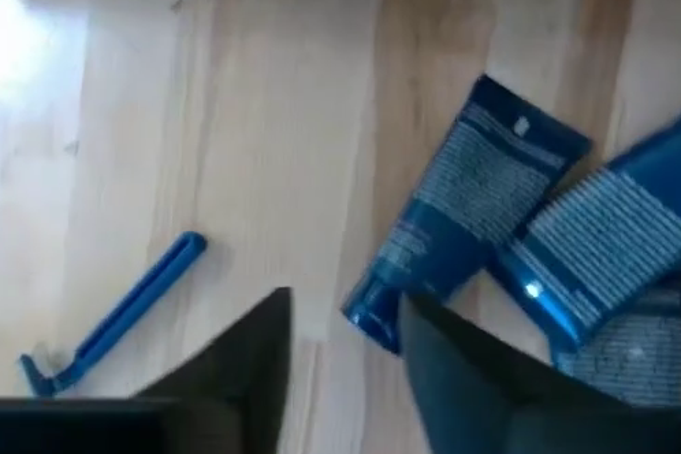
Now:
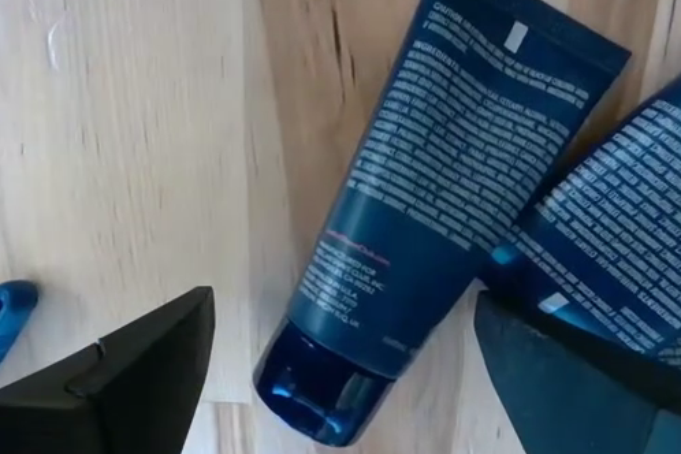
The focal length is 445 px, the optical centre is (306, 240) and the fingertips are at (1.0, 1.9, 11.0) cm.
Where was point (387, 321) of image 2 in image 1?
[428, 271]
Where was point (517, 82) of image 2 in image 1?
[520, 151]
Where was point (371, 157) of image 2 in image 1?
[427, 181]
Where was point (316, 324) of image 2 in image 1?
[386, 272]
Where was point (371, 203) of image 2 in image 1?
[425, 206]
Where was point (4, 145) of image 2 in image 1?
[210, 154]
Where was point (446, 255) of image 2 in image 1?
[466, 240]
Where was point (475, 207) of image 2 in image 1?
[487, 216]
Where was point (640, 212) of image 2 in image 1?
[589, 232]
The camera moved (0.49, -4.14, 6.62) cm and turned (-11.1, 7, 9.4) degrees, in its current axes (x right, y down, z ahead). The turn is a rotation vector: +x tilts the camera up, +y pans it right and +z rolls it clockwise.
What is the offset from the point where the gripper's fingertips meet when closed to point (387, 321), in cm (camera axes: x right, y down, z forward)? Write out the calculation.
Same point in image 1: (428, 271)
Lens distortion: small
With the camera's turn undone = (428, 271) rotated by (11.1, -7, -9.4) degrees = (368, 169)
Shift in y = 169 - 321 = -152 px
Pixels from centre = 169 - 240 = -71 px
Depth = (focal length * move down - pixels from centre * move ahead) / shift = (445 * (-4.14) - (-71) * 6.62) / (-152) = (-1842.3 - (-470.02)) / (-152) = -1372.28 / (-152) = 9.0 cm
Right of the camera = (x - centre x) * depth / focal length = (387 - 306) * 9.0 / 445 = 1.6 cm
Down from the camera = (y - centre y) * depth / focal length = (321 - 240) * 9.0 / 445 = 1.6 cm
From the fingertips = (right, down, depth) - fingertips = (1.6, 1.6, 9.0) - (1.0, 1.9, 11.0) = (0.6, -0.3, -2.0) cm
Would closing now pinch that exact spot? yes
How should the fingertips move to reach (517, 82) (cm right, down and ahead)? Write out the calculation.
Same point in image 1: (520, 151)
Lens distortion: small
With the camera's turn undone = (520, 151) rotated by (11.1, -7, -9.4) degrees = (444, 33)
Shift in x = 444 - 517 = -73 px
Pixels from centre = 444 - 306 = 138 px
Depth = (focal length * move right - pixels from centre * move ahead) / shift = (445 * 0.49 - 138 * 6.62) / (-73) = (218.05 - 913.56) / (-73) = -695.51 / (-73) = 9.5 cm
Right of the camera = (x - centre x) * depth / focal length = (517 - 306) * 9.5 / 445 = 4.5 cm
Down from the camera = (y - centre y) * depth / focal length = (82 - 240) * 9.5 / 445 = -3.4 cm
From the fingertips = (right, down, depth) - fingertips = (4.5, -3.4, 9.5) - (1.0, 1.9, 11.0) = (3.5, -5.3, -1.5) cm
Would closing now pinch that exact spot? no
